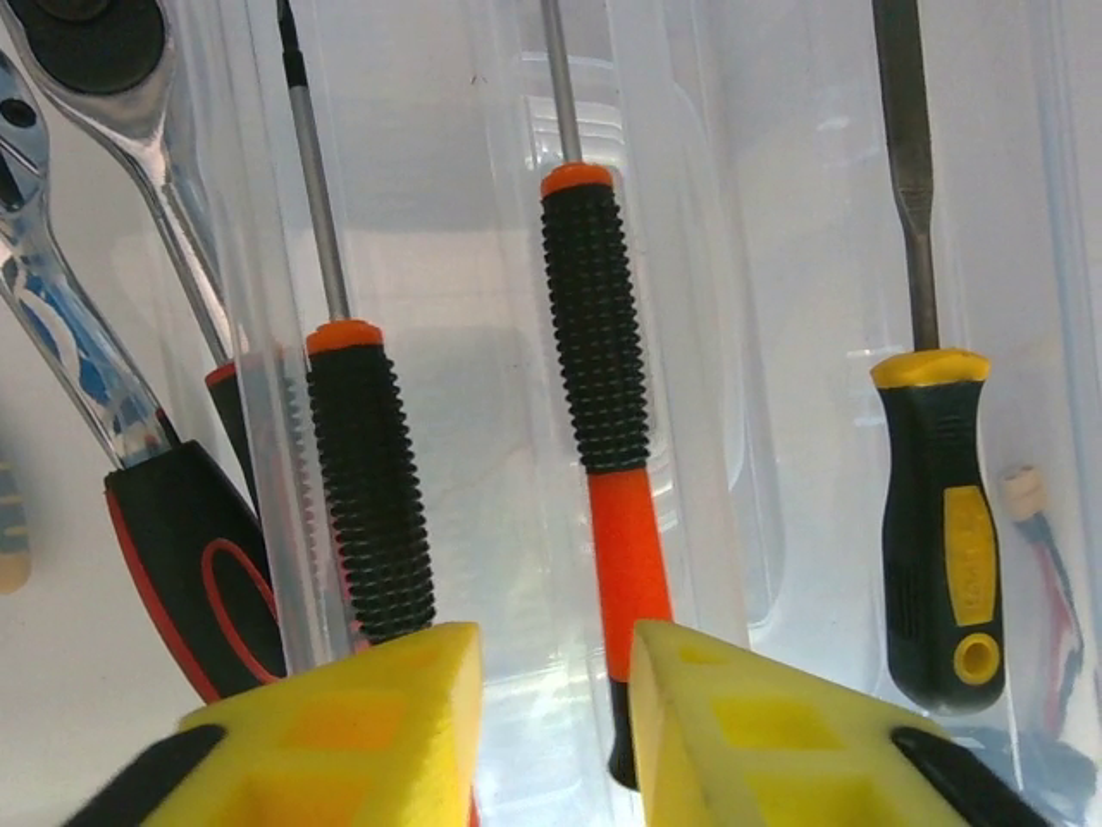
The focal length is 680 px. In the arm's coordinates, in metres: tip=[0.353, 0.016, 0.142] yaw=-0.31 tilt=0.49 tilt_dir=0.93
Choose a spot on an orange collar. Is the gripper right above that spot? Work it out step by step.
Orange collar: at (345, 336)
Going straight down, the gripper lands at: (488, 515)
Error right in the image ≈ -0.029 m
Error up in the image ≈ 0.044 m
Image right, in the arm's axes = (cos(yaw), sin(yaw)) = (cos(-0.31), sin(-0.31)) = (0.952, -0.305)
Image up, in the arm's axes = (-sin(yaw), cos(yaw)) = (0.305, 0.952)
Move = error right * image right + error up * image up = -0.029 * (0.952, -0.305) + 0.044 * (0.305, 0.952) = (-0.014, 0.051) m
Goal = tip + move = (0.353, 0.016) + (-0.014, 0.051) = (0.339, 0.067) m
Distance to move = sqrt((-0.014)^2 + 0.051^2) = 0.053 m
Lined up (within 0.02 m)? 0.053 >= 0.02, so no
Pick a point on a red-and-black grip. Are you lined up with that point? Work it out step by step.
Red-and-black grip: at (186, 560)
Going straight down, the gripper lands at: (488, 515)
Error right in the image ≈ -0.060 m
Error up in the image ≈ 0.007 m, after correcting for the viewing angle (in raw pixels, the point is below the landing spot)
Image right, in the arm's axes = (cos(yaw), sin(yaw)) = (cos(-0.31), sin(-0.31)) = (0.952, -0.305)
Image up, in the arm's axes = (-sin(yaw), cos(yaw)) = (0.305, 0.952)
Move = error right * image right + error up * image up = -0.060 * (0.952, -0.305) + 0.007 * (0.305, 0.952) = (-0.055, 0.025) m
Goal = tip + move = (0.353, 0.016) + (-0.055, 0.025) = (0.298, 0.041) m
Distance to move = sqrt((-0.055)^2 + 0.025^2) = 0.060 m
Lined up (within 0.02 m)? 0.060 >= 0.02, so no
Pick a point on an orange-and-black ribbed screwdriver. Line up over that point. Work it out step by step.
Orange-and-black ribbed screwdriver: at (601, 397)
Going straight down, the gripper lands at: (488, 515)
Error right in the image ≈ 0.008 m
Error up in the image ≈ 0.036 m
Image right, in the arm's axes = (cos(yaw), sin(yaw)) = (cos(-0.31), sin(-0.31)) = (0.952, -0.305)
Image up, in the arm's axes = (-sin(yaw), cos(yaw)) = (0.305, 0.952)
Move = error right * image right + error up * image up = 0.008 * (0.952, -0.305) + 0.036 * (0.305, 0.952) = (0.019, 0.032) m
Goal = tip + move = (0.353, 0.016) + (0.019, 0.032) = (0.372, 0.048) m
Distance to move = sqrt(0.019^2 + 0.032^2) = 0.037 m
Lined up already (within 0.02 m)? 0.037 >= 0.02, so no
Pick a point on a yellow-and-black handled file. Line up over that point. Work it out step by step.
Yellow-and-black handled file: at (939, 536)
Going straight down, the gripper lands at: (488, 515)
Error right in the image ≈ 0.065 m
Error up in the image ≈ 0.014 m, after correcting for the viewing angle (in raw pixels, the point is below the landing spot)
Image right, in the arm's axes = (cos(yaw), sin(yaw)) = (cos(-0.31), sin(-0.31)) = (0.952, -0.305)
Image up, in the arm's axes = (-sin(yaw), cos(yaw)) = (0.305, 0.952)
Move = error right * image right + error up * image up = 0.065 * (0.952, -0.305) + 0.014 * (0.305, 0.952) = (0.066, -0.006) m
Goal = tip + move = (0.353, 0.016) + (0.066, -0.006) = (0.419, 0.010) m
Distance to move = sqrt(0.066^2 + (-0.006)^2) = 0.066 m
Lined up already (within 0.02 m)? 0.066 >= 0.02, so no
